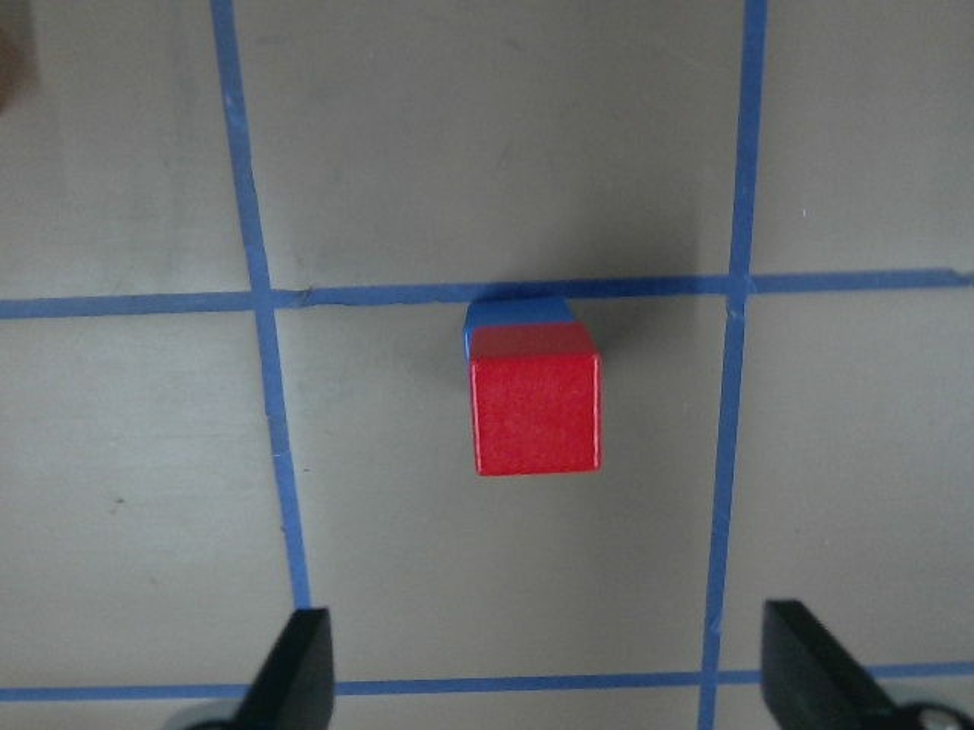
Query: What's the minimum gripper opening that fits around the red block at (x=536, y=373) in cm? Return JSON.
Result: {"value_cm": 4.7}
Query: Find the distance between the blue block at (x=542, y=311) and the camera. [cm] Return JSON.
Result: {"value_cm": 32.7}
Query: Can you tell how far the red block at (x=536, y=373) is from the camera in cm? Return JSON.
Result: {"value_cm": 26.3}
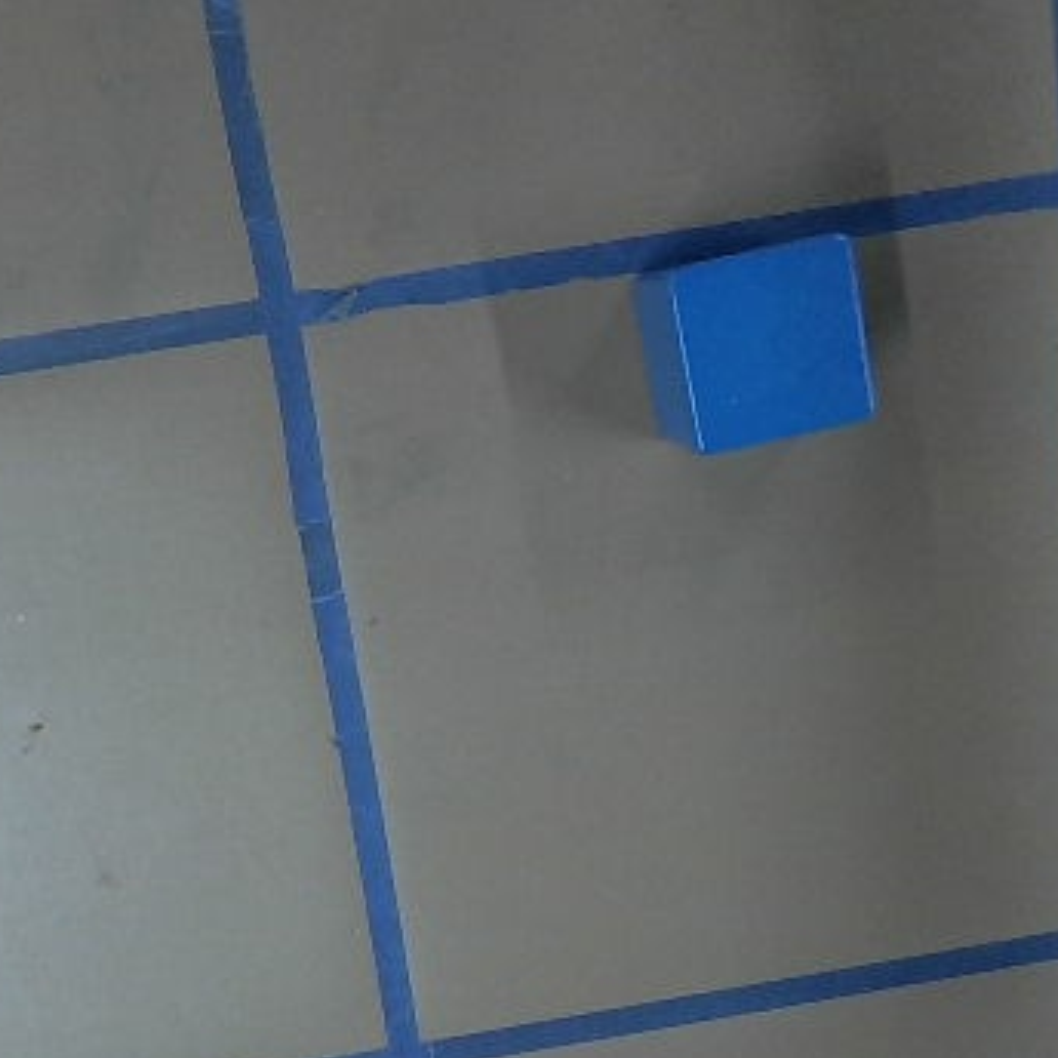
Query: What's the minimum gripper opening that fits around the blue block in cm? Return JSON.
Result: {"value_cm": 5.8}
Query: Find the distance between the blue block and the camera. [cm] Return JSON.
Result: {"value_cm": 37.6}
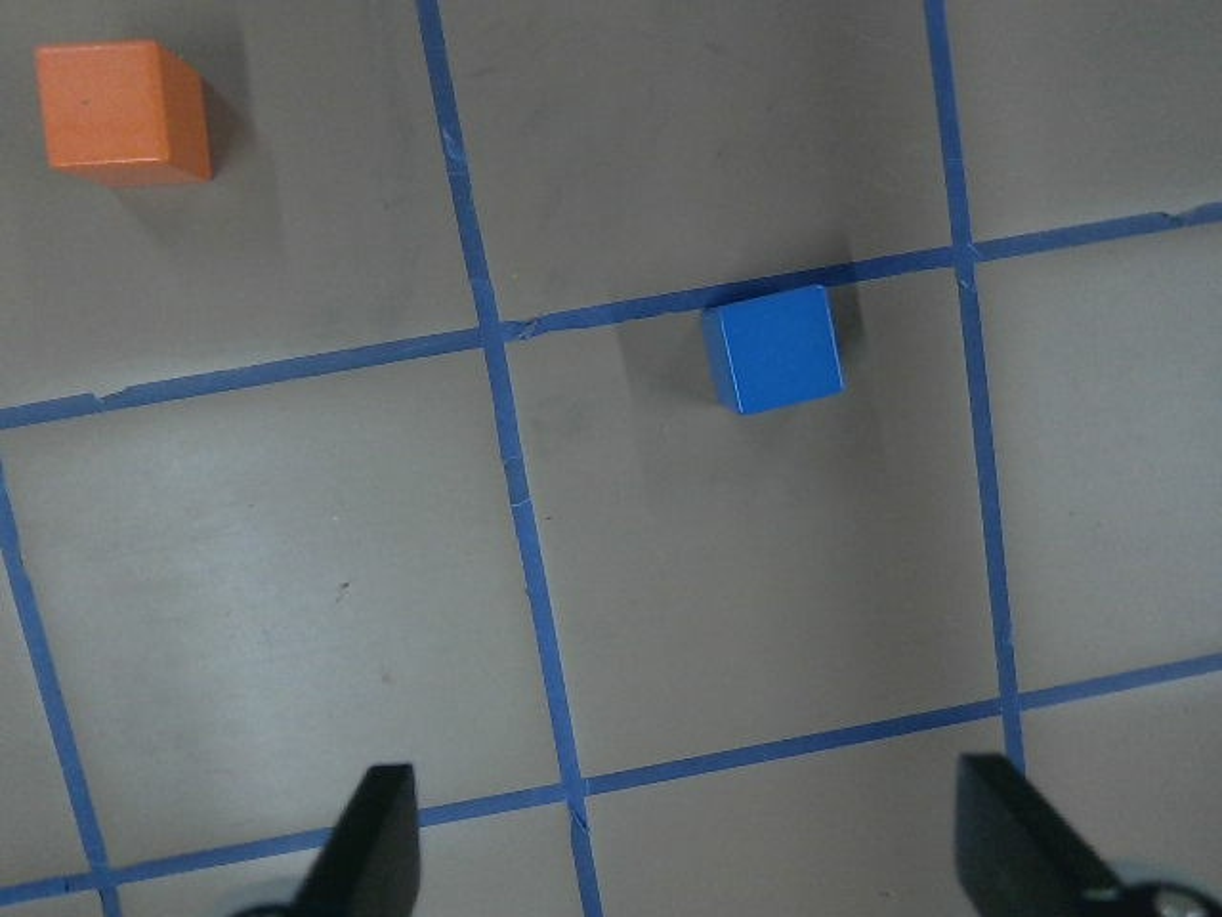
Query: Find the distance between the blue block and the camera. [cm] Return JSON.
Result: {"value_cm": 39.4}
